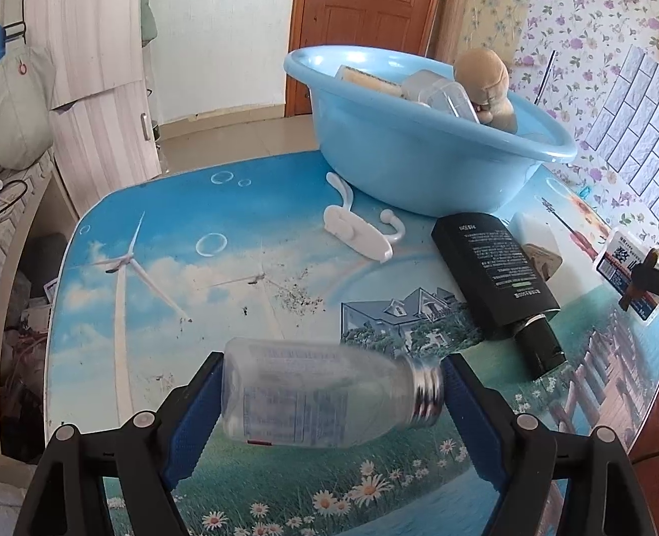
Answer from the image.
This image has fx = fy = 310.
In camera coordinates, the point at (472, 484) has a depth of 10.4 centimeters.
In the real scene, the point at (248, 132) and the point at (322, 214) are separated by 140.2 centimeters, point to point.
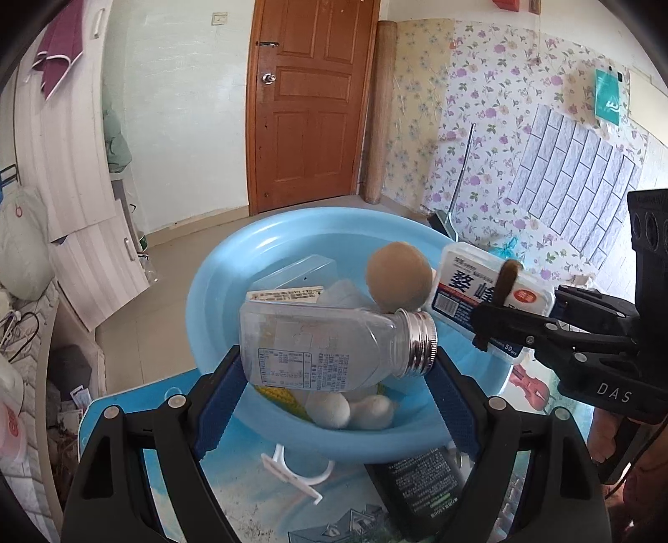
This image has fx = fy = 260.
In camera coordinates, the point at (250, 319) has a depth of 9.7 centimeters.
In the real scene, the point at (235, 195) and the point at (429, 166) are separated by 123.4 centimeters, point to point.
